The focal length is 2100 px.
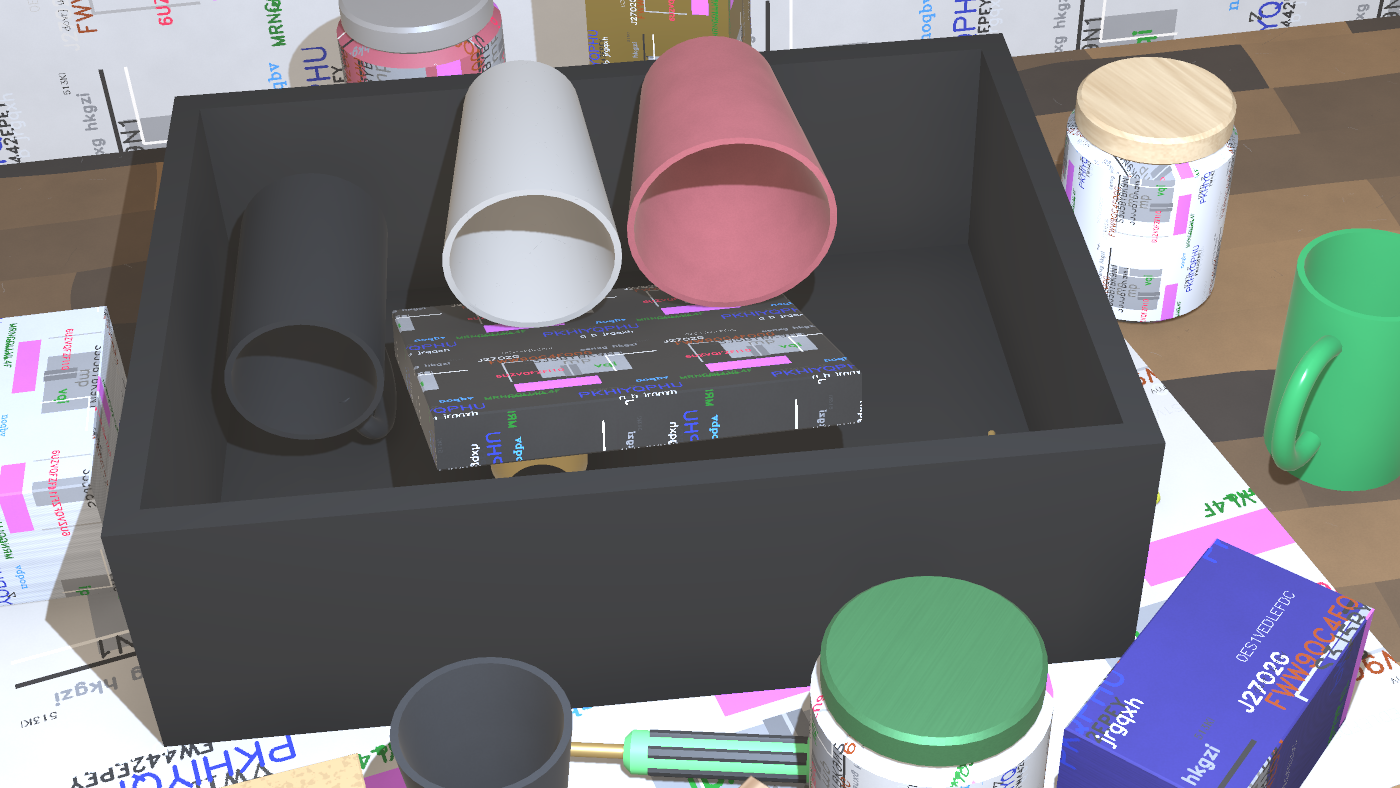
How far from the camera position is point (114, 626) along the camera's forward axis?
90.3cm

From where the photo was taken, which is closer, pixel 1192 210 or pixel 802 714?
pixel 802 714

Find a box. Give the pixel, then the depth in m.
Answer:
[618,377], 0.855 m

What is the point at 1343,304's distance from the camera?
37.61 inches

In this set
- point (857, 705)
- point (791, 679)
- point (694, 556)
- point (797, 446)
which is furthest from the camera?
point (797, 446)

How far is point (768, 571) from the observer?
2.690 feet

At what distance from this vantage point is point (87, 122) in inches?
53.73

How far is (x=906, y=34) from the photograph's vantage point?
4.646 ft

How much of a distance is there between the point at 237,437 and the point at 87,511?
4.51 inches

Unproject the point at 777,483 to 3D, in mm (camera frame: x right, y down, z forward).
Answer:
(29, 34, 789)

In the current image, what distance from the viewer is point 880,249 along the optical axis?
3.559ft

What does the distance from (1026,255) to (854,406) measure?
0.467 ft

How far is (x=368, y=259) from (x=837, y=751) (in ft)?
1.14

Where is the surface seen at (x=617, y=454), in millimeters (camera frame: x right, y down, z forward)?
(-38, 28, 973)

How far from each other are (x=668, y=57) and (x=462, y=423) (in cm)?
23.1

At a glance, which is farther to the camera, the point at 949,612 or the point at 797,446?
the point at 797,446

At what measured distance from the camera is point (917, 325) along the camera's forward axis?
1038 millimetres

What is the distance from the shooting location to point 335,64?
4.477 ft
